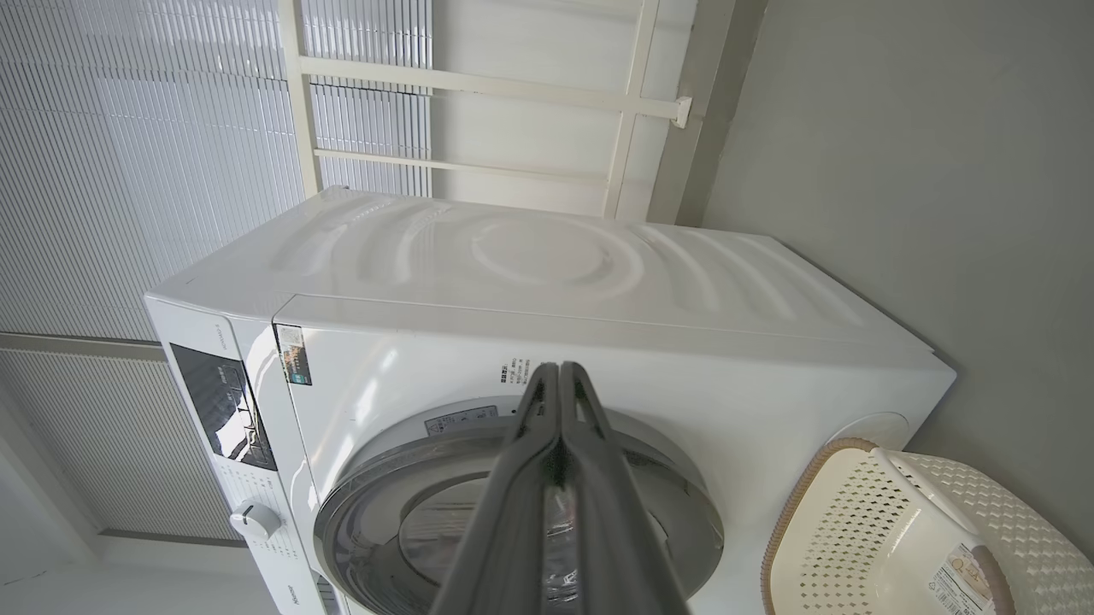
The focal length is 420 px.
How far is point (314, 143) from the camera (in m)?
1.182
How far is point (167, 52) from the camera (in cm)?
106.8
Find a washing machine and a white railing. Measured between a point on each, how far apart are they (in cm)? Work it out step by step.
Washing machine: pixel (359, 330), depth: about 37.6 cm
White railing: pixel (628, 103), depth: about 110.5 cm
Gap across the image: about 73.7 cm
Depth gap = 110.5 - 37.6 = 72.9 cm
Straight-line distance = sqrt(gap across the image^2 + depth gap^2) = sqrt(73.7^2 + 72.9^2) = 103.7 cm
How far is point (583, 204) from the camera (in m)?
1.323
